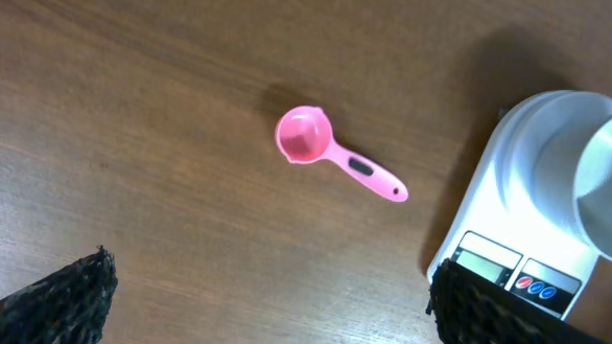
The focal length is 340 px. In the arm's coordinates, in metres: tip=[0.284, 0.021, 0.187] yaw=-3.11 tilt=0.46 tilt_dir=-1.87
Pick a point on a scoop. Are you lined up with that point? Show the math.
Scoop: at (307, 144)
Spot straight below the gripper: (241, 189)
Gap right in the picture: about 0.055 m
Gap up in the picture: about 0.039 m
Picture right, in the arm's axes = (cos(yaw), sin(yaw)) = (cos(-3.11), sin(-3.11)) = (-1.000, -0.032)
Picture up, in the arm's axes = (-sin(yaw), cos(yaw)) = (0.032, -1.000)
Move = gap right * picture right + gap up * picture up = 0.055 * (-1.000, -0.032) + 0.039 * (0.032, -1.000) = (-0.054, -0.041) m
New position = tip + move = (0.284, 0.021) + (-0.054, -0.041) = (0.230, -0.020) m
Distance to move = sqrt((-0.054)^2 + (-0.041)^2) = 0.068 m
Lined up (within 0.02 m)? 0.068 >= 0.02, so no
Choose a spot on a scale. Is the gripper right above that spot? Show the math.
Scale: at (504, 243)
Spot straight below the gripper: (241, 189)
Gap right in the picture: about 0.242 m
Gap up in the picture: about -0.050 m
Picture right, in the arm's axes = (cos(yaw), sin(yaw)) = (cos(-3.11), sin(-3.11)) = (-1.000, -0.032)
Picture up, in the arm's axes = (-sin(yaw), cos(yaw)) = (0.032, -1.000)
Move = gap right * picture right + gap up * picture up = 0.242 * (-1.000, -0.032) + (-0.050) * (0.032, -1.000) = (-0.244, 0.042) m
New position = tip + move = (0.284, 0.021) + (-0.244, 0.042) = (0.040, 0.063) m
Distance to move = sqrt((-0.244)^2 + 0.042^2) = 0.248 m
Lined up (within 0.02 m)? 0.248 >= 0.02, so no
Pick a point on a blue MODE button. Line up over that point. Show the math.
Blue MODE button: at (548, 292)
Spot straight below the gripper: (241, 189)
Gap right in the picture: about 0.296 m
Gap up in the picture: about -0.100 m
Picture right, in the arm's axes = (cos(yaw), sin(yaw)) = (cos(-3.11), sin(-3.11)) = (-1.000, -0.032)
Picture up, in the arm's axes = (-sin(yaw), cos(yaw)) = (0.032, -1.000)
Move = gap right * picture right + gap up * picture up = 0.296 * (-1.000, -0.032) + (-0.100) * (0.032, -1.000) = (-0.299, 0.091) m
New position = tip + move = (0.284, 0.021) + (-0.299, 0.091) = (-0.015, 0.112) m
Distance to move = sqrt((-0.299)^2 + 0.091^2) = 0.313 m
Lined up to begin with (within 0.02 m)? 0.313 >= 0.02, so no
